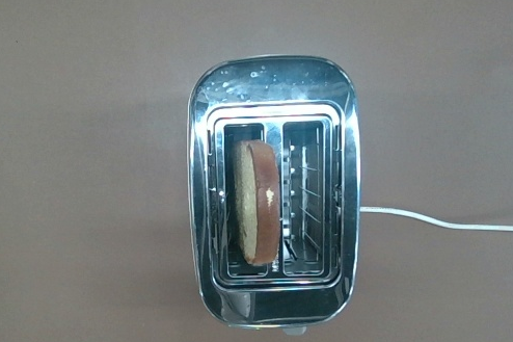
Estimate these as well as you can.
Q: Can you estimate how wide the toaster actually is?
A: 15.4 centimetres wide.
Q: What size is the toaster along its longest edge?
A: It's about 24.5 centimetres long.
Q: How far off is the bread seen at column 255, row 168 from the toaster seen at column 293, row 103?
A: ~7.8 centimetres
